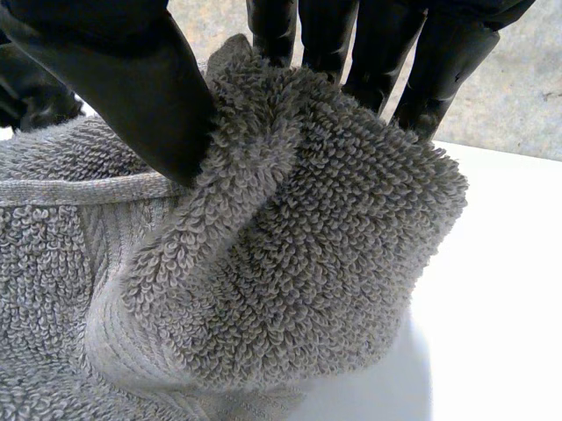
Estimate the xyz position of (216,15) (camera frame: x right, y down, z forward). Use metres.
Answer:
(-0.136, -0.425, 0.759)

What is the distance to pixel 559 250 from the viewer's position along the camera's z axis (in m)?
0.34

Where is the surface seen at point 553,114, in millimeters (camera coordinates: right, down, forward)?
(478, -162, 594)

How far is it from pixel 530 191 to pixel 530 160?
19.6cm

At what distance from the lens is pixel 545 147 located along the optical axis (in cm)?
61.5

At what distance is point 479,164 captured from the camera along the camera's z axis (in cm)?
55.8

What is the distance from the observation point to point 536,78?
58.6cm

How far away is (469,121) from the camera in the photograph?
64.7 cm

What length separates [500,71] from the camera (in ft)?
1.97

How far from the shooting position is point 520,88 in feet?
1.96

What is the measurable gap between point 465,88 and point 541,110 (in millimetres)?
129

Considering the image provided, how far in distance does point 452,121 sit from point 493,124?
0.224 feet

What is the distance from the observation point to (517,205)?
403 mm

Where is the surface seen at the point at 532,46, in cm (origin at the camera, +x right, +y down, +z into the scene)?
(42.6, -26.9, 57.3)

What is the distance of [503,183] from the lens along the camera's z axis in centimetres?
47.5
